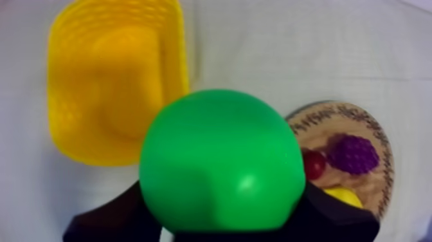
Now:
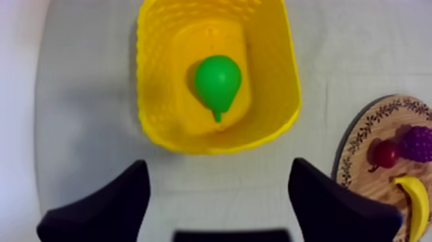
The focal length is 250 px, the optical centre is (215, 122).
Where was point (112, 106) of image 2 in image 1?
[43, 111]
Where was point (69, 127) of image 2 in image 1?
[10, 129]
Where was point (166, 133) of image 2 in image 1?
[70, 142]
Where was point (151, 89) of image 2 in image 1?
[62, 100]
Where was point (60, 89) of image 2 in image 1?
[3, 95]
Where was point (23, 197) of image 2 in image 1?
out of view
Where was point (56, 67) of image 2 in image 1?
[0, 73]
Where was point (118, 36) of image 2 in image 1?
hidden
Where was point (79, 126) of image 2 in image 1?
[17, 129]
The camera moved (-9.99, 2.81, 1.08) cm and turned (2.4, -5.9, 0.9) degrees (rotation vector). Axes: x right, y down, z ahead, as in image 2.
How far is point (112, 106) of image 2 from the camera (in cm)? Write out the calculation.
Same point in image 1: (43, 111)
Lens distortion: too large to triangulate
Depth ≈ 38.9 cm
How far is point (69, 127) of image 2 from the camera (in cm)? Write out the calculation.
Same point in image 1: (10, 129)
Lens distortion: too large to triangulate
Depth ≈ 38.6 cm
